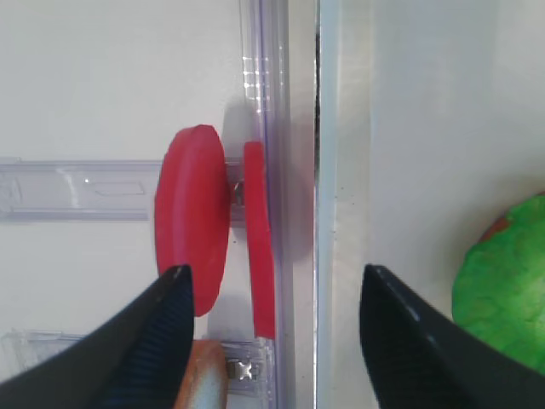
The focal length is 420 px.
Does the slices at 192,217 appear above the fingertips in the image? Yes.
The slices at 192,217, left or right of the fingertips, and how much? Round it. For the slices at 192,217: 3 centimeters left.
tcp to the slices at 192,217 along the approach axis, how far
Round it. Something like 4 centimeters.
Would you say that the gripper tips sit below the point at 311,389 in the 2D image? No.
